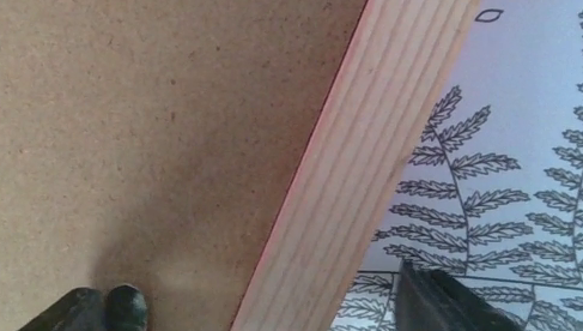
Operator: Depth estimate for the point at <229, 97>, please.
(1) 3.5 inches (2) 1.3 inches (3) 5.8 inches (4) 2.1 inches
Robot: (1) 3.5 inches
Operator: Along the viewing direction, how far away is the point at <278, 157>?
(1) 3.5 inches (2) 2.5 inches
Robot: (1) 3.5 inches
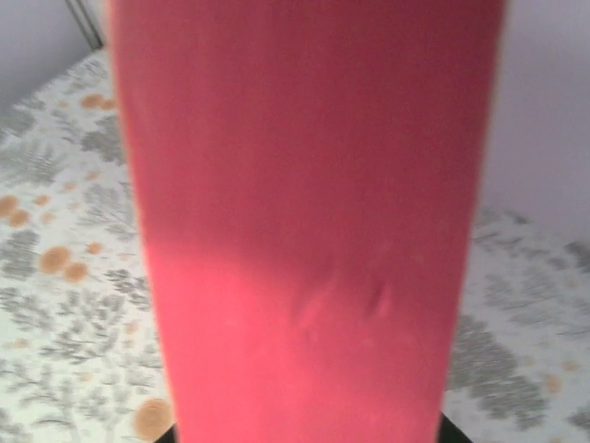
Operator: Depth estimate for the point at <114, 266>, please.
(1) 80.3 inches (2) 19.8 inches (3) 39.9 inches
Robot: (2) 19.8 inches
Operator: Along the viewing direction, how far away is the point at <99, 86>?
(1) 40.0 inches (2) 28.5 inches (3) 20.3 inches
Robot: (2) 28.5 inches
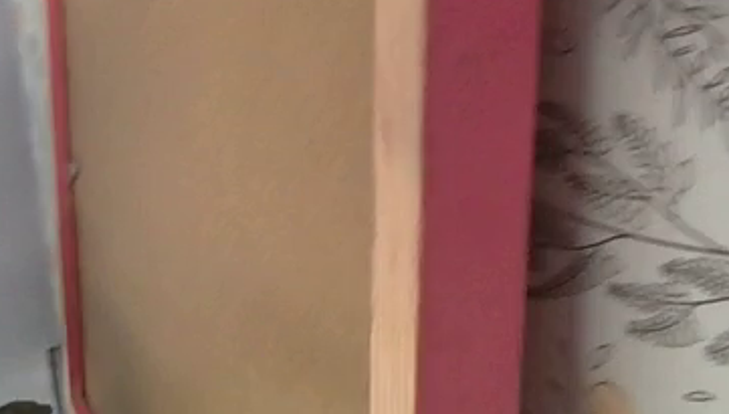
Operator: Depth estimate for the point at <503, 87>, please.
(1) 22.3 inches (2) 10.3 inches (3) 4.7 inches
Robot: (3) 4.7 inches
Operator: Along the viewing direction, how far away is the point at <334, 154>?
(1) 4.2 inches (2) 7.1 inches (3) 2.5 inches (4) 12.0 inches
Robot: (2) 7.1 inches
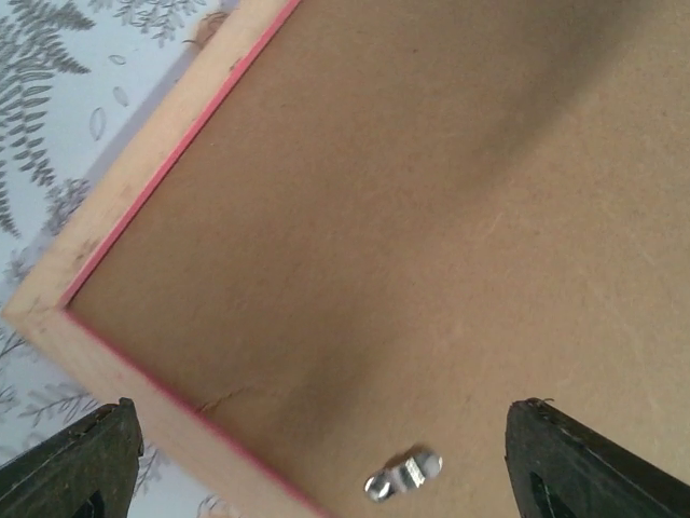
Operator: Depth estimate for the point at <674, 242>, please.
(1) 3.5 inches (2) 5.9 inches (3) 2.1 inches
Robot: (2) 5.9 inches
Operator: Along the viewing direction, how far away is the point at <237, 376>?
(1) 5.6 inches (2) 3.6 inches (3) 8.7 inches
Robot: (1) 5.6 inches
